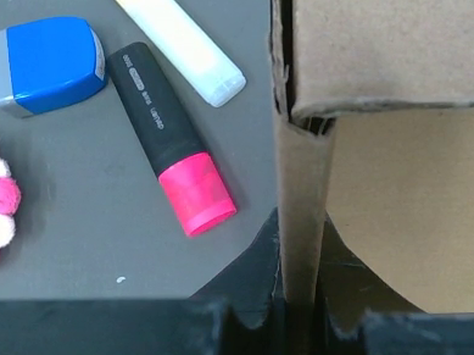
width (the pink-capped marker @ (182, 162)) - 25 mm
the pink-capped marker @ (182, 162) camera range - 224 mm
